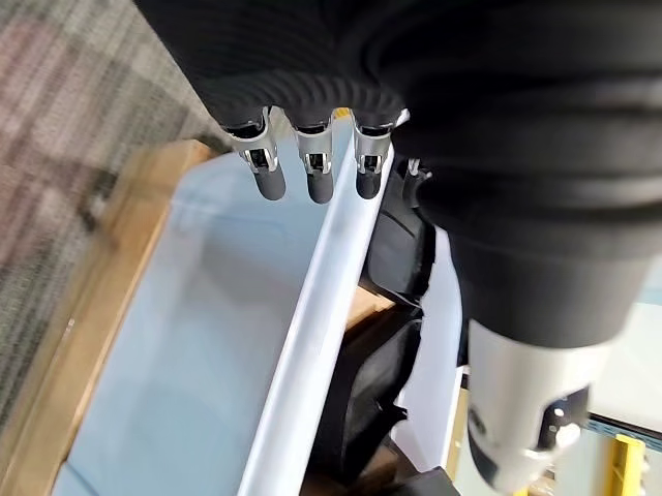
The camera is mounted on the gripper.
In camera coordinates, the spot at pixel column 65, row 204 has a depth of 51.4 cm.
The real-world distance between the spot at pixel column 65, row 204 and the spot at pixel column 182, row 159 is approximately 23.4 cm.
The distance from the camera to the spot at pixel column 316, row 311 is 18.6 cm.
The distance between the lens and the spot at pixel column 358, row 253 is 19.5 cm.
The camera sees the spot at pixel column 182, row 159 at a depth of 44.4 cm.
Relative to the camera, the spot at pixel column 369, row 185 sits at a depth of 16.1 cm.
